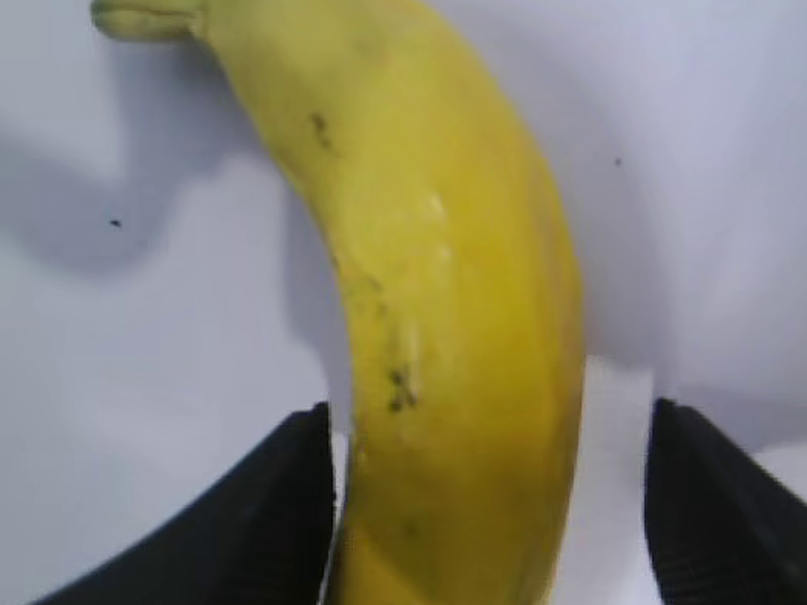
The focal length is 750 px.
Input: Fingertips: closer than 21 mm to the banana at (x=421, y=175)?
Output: no
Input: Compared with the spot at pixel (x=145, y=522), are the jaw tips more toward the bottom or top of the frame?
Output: top
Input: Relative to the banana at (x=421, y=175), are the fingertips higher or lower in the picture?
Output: lower
